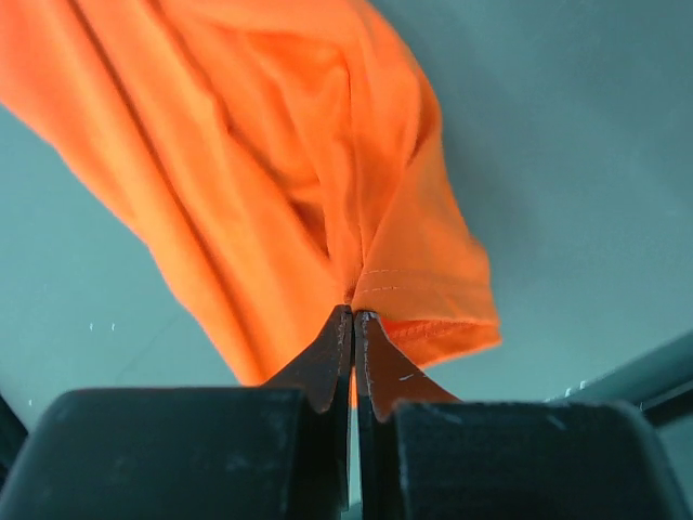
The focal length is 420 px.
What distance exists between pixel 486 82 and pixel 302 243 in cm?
11.6

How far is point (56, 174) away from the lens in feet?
0.901

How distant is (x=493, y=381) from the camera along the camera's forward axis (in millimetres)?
239

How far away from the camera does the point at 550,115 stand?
0.611ft

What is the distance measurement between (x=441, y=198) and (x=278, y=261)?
3.66 inches

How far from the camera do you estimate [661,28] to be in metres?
0.166

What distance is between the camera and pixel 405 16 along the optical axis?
0.618 feet

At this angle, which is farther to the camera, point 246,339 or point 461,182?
point 246,339

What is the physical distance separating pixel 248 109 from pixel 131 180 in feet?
0.263

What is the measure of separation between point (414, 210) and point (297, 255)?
78 mm

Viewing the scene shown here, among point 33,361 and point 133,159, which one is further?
point 33,361

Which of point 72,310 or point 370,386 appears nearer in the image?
point 370,386

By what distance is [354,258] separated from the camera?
0.649 ft

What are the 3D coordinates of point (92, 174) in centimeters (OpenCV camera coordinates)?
(-15.2, -5.0, 24.5)

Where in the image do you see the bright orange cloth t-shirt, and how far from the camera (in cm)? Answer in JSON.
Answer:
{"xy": [272, 163], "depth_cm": 21.9}

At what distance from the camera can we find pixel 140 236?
249 millimetres

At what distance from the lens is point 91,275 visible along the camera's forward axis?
297 mm

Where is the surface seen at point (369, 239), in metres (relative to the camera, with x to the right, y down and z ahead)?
(0.008, -0.009, 0.189)
